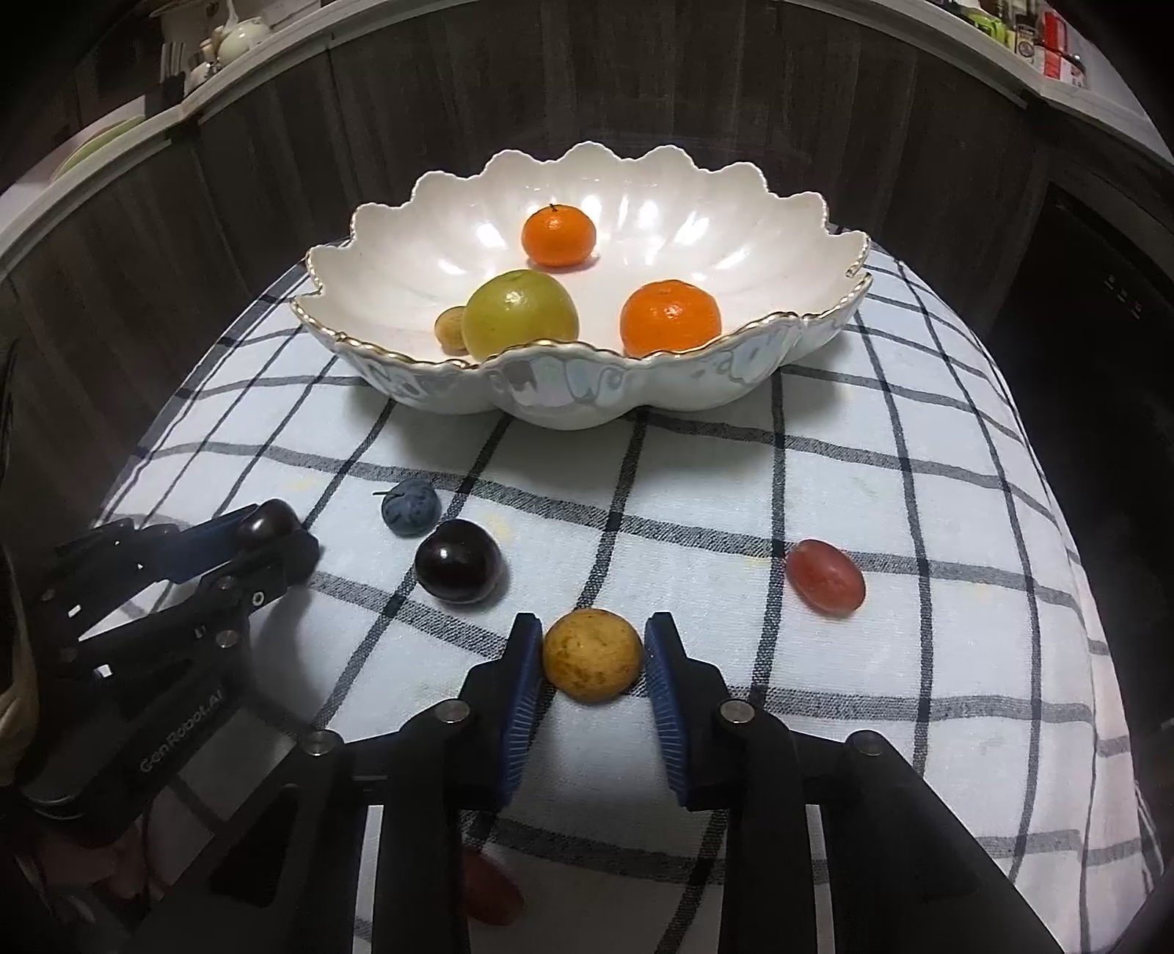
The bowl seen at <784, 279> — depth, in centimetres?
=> Its depth is about 21 centimetres.
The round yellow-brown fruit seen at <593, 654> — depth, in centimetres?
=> Its depth is about 11 centimetres.
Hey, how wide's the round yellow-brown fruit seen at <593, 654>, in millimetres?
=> 26 millimetres wide.
